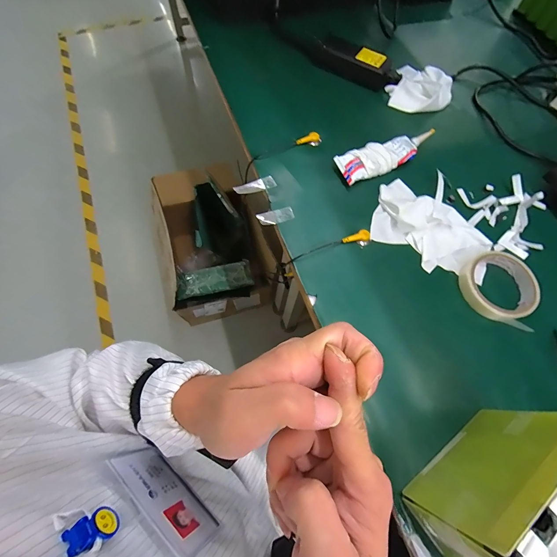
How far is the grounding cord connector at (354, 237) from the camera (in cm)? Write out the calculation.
Opposite edges: (341, 240), (370, 237)
True span ≈ 4.1 cm
Apparent span = √((370 - 341)² + (240 - 237)²) = 29 px
Focal length ≈ 300 px
Distance from the camera = focal length × true span / apparent span = 300 × 4.1 / 29 = 42.4 cm
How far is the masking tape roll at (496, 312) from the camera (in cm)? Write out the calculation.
Opposite edges: (460, 290), (540, 290)
True span ≈ 10.8 cm
Apparent span = 540 - 460 = 80 px
Distance from the camera = focal length × true span / apparent span = 300 × 10.8 / 80 = 40.5 cm
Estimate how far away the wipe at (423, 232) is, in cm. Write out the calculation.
Opposite edges: (380, 185), (490, 249)
True span ≈ 18.2 cm
Apparent span = √((490 - 380)² + (249 - 185)²) = 127 px
Distance from the camera = focal length × true span / apparent span = 300 × 18.2 / 127 = 43.0 cm
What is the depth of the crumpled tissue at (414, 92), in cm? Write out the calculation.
Opposite edges: (384, 89), (451, 89)
True span ≈ 12.4 cm
Apparent span = 451 - 384 = 67 px
Distance from the camera = focal length × true span / apparent span = 300 × 12.4 / 67 = 55.5 cm
